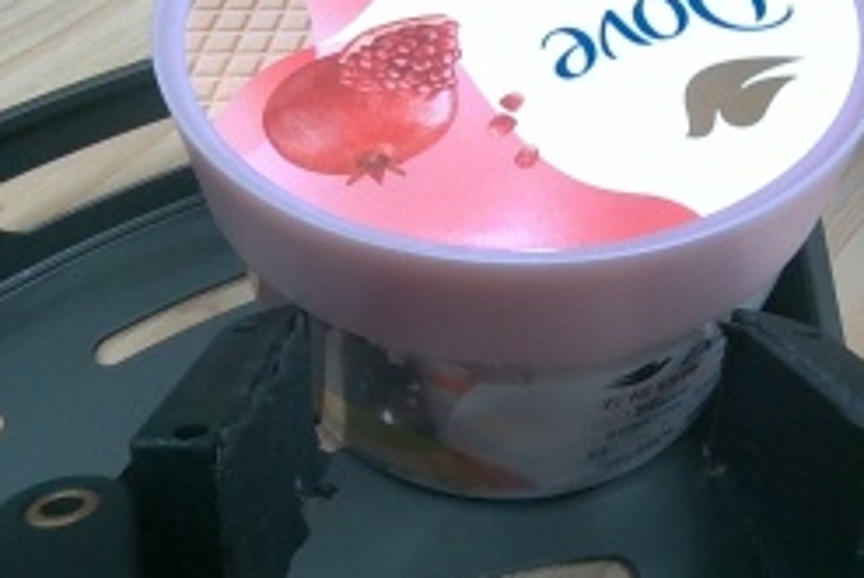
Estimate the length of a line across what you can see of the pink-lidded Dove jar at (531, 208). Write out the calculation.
True span ~ 7.4 cm
Opposite edges: (211, 208), (823, 208)
Span in the image = 823 - 211 = 612 px
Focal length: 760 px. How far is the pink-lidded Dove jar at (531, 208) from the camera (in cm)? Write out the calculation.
Distance = focal length * true span / span in the image = 760 * 7.4 / 612 = 9.2 cm
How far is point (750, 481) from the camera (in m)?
0.090
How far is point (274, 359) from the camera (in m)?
0.085
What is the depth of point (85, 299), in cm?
16.3
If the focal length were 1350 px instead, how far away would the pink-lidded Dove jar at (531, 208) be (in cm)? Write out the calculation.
Distance = focal length * true span / span in the image = 1350 * 7.4 / 612 = 16.3 cm
